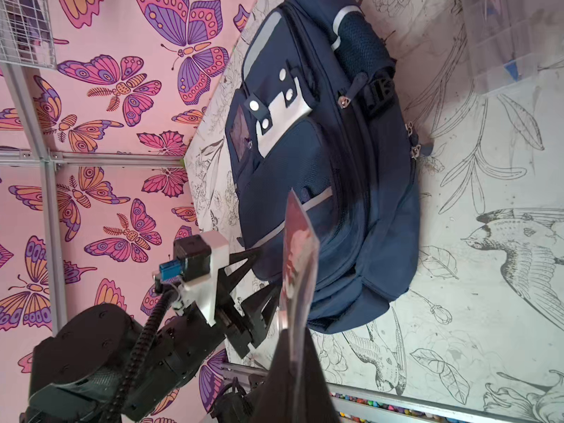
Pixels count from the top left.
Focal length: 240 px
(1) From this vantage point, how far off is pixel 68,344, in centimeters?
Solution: 20.3 cm
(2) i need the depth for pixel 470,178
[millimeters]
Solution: 240 mm
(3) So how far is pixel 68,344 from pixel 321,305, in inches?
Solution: 9.5 in
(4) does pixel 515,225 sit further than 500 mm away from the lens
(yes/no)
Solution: No
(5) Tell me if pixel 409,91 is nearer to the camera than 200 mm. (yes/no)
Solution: No
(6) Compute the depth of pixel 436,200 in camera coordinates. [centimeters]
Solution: 26.7 cm
